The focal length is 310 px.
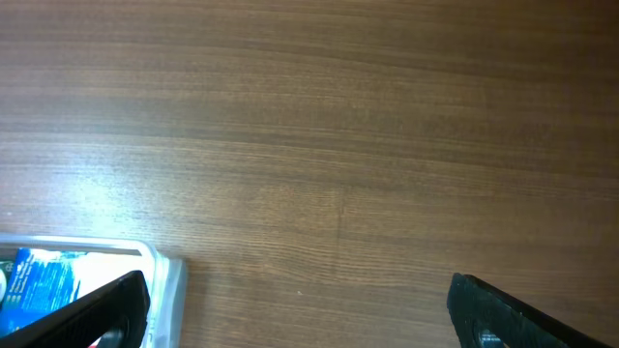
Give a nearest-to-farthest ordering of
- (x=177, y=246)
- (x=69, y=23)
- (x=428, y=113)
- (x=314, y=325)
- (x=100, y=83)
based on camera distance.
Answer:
(x=314, y=325) → (x=177, y=246) → (x=428, y=113) → (x=100, y=83) → (x=69, y=23)

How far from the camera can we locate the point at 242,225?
0.343 meters

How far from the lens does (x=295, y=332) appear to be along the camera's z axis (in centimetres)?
31.0

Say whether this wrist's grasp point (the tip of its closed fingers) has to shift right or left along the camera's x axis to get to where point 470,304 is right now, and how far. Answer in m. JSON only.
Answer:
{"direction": "right", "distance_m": 0.045}

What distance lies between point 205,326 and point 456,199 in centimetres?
29.6

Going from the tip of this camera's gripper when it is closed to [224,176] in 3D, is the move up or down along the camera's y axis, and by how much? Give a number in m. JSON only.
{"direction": "up", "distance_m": 0.031}

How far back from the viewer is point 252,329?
312 mm

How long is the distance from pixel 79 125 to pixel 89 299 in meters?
0.400

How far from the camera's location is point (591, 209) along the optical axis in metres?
0.339

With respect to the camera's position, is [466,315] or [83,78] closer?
[466,315]

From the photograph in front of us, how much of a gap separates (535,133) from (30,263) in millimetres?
558

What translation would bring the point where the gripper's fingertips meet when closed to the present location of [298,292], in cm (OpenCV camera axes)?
(-0.8, 8.8, 22.6)

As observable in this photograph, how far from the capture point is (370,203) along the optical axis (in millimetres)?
347

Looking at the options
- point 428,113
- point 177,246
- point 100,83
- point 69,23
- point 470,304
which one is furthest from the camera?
point 69,23

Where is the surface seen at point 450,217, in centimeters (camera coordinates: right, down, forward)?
(15.6, 4.9, 34.0)

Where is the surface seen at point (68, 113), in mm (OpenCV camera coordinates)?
(-300, -75, 391)

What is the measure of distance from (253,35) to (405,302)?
0.373 meters

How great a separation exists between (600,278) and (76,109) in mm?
623

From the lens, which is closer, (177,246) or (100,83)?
(177,246)

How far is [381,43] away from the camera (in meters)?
0.409

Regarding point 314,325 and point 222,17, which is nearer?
point 314,325

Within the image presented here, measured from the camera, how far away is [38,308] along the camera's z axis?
287 millimetres

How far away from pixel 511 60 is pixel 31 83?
62.2cm

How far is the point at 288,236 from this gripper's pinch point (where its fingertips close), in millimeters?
247

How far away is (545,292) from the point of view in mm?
315

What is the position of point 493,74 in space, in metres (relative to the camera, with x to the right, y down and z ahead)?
(0.236, -0.123, 0.392)

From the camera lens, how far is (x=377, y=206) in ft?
1.134
